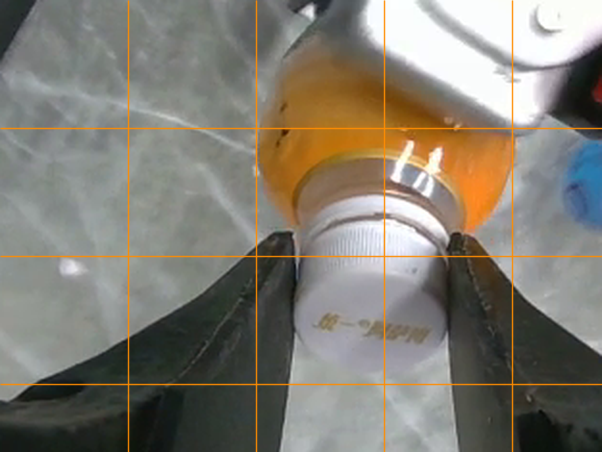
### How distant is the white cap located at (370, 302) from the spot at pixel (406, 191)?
roughly 25 millimetres

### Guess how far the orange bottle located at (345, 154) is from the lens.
156 millimetres.

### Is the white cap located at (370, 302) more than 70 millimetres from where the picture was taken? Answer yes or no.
yes

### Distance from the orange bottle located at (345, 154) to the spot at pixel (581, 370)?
Just about 84 millimetres.

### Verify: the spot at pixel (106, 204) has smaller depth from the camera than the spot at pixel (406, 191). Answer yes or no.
no

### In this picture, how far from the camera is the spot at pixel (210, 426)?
Approximately 82 millimetres.

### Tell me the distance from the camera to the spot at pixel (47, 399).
I'd estimate 76 millimetres.

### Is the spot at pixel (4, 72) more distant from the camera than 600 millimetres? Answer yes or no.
no

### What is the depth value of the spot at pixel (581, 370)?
80 millimetres, roughly.

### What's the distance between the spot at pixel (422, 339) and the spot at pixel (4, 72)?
approx 287 millimetres

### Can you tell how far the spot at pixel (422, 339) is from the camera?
About 141 millimetres.

